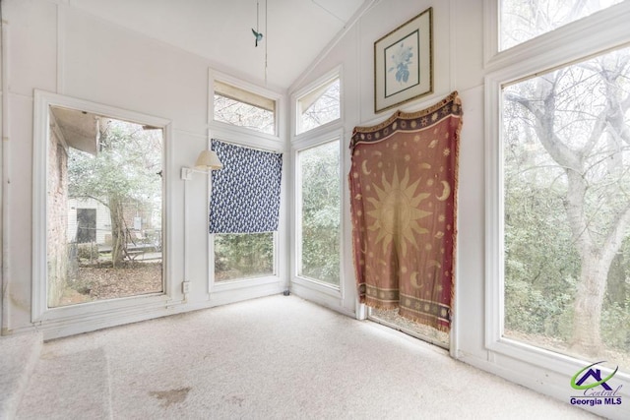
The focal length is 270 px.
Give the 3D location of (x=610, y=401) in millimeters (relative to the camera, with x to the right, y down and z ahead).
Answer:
(1708, 1108, 1550)

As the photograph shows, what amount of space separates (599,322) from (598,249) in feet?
1.45

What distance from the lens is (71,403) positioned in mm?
1477

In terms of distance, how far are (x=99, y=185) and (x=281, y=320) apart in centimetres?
241

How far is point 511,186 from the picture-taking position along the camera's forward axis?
200 cm

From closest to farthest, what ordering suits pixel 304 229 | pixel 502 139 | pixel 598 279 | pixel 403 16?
pixel 598 279 < pixel 502 139 < pixel 403 16 < pixel 304 229

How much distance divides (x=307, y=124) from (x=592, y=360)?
358 cm

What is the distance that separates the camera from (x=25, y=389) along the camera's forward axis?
62.2 inches

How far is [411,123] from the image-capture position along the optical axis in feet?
8.25

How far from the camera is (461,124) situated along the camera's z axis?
2.18 metres

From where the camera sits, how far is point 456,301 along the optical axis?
221 cm

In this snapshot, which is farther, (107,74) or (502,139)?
(107,74)

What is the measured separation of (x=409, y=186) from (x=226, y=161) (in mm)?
2335

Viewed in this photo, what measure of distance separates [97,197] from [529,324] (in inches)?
157

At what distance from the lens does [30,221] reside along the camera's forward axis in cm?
241

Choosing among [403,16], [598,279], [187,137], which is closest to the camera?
[598,279]

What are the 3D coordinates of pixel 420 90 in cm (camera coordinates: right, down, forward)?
(98, -111, 250)

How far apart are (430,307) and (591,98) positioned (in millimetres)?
1819

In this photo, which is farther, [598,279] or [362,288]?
[362,288]

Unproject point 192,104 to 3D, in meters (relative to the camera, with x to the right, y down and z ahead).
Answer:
(-1.52, -1.31, 3.33)

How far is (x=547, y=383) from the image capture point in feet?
5.80

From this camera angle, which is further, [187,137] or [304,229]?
[304,229]

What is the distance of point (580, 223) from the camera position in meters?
1.71
